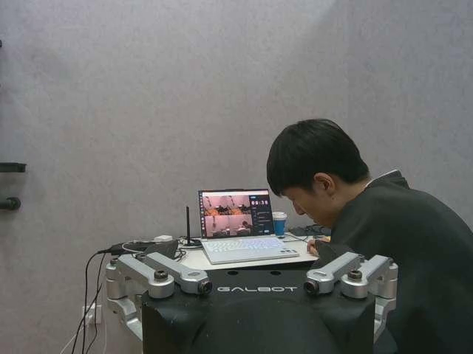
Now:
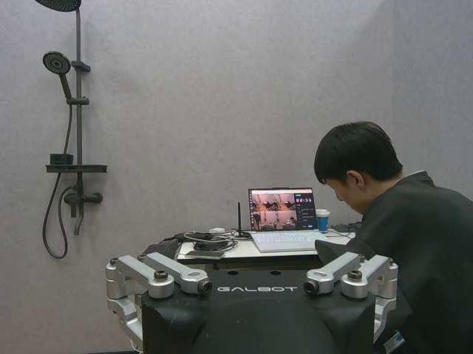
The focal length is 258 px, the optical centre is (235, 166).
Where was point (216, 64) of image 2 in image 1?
[163, 49]
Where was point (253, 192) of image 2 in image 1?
[203, 195]
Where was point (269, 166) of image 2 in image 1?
[222, 165]
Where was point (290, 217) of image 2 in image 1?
[243, 222]
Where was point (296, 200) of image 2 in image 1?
[252, 202]
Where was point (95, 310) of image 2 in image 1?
out of view
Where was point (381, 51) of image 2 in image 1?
[338, 47]
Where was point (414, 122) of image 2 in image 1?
[370, 120]
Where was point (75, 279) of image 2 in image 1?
out of view
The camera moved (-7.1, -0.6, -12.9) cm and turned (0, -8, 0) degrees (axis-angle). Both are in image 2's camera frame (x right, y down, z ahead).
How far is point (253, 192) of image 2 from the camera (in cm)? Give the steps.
In image 1: (203, 195)
Lens distortion: small
Corrected for the turn = (203, 195) rotated by (0, 8, 0) degrees = (239, 195)
Shift in x = 239 − 253 = -14 px
Pixels from centre = 239 − 235 = 4 px
Depth = (focal length × move right − pixels from centre × move ahead) ÷ shift = (258 × (-7.1) − 4 × (-12.9)) ÷ (-14) = (-1831.8 − (-51.6)) ÷ (-14) = -1780.2 ÷ (-14) = 127.2 cm
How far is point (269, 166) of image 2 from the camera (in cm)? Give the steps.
In image 1: (222, 165)
Lens distortion: small
Corrected for the turn = (222, 165) rotated by (0, 8, 0) degrees = (258, 165)
Shift in x = 258 − 269 = -11 px
Pixels from centre = 258 − 235 = 23 px
Depth = (focal length × move right − pixels from centre × move ahead) ÷ shift = (258 × (-7.1) − 23 × (-12.9)) ÷ (-11) = (-1831.8 − (-296.7)) ÷ (-11) = -1535.1 ÷ (-11) = 139.6 cm
